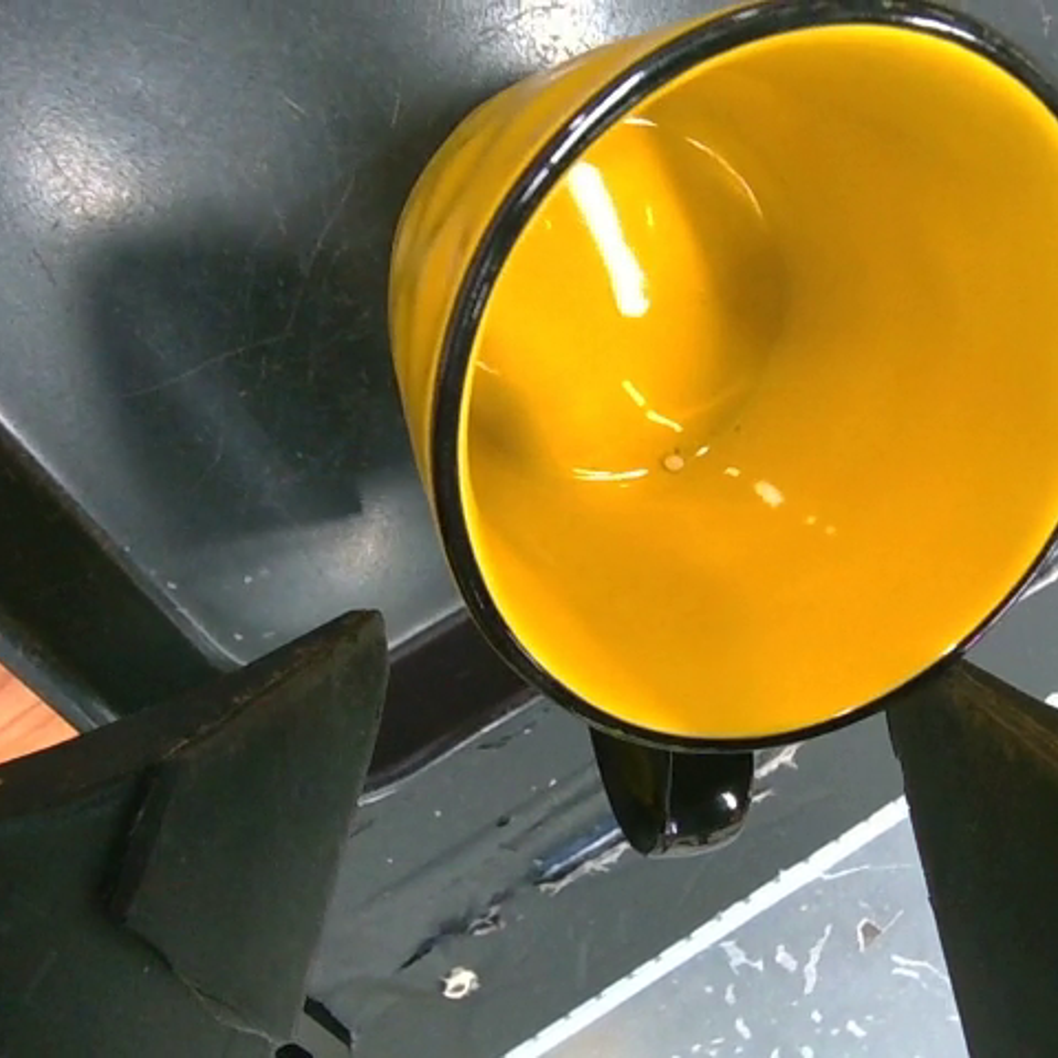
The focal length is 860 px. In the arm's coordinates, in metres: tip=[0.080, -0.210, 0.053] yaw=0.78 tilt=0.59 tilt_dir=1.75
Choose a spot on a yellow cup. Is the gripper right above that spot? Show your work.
Yellow cup: pixel (761, 287)
Going straight down, the gripper lands at: (562, 545)
Error right in the picture ~ 0.034 m
Error up in the picture ~ 0.055 m
Picture right, in the arm's axes = (cos(yaw), sin(yaw)) = (cos(0.78), sin(0.78)) = (0.711, 0.703)
Picture up, in the arm's axes = (-sin(yaw), cos(yaw)) = (-0.703, 0.711)
Move = error right * picture right + error up * picture up = 0.034 * (0.711, 0.703) + 0.055 * (-0.703, 0.711) = (-0.014, 0.063) m
Goal = tip + move = (0.080, -0.210) + (-0.014, 0.063) = (0.066, -0.147) m
Length of the move = sqrt((-0.014)**2 + 0.063**2) = 0.065 m
Lined up (within 0.02 m)? 0.065 >= 0.02, so no
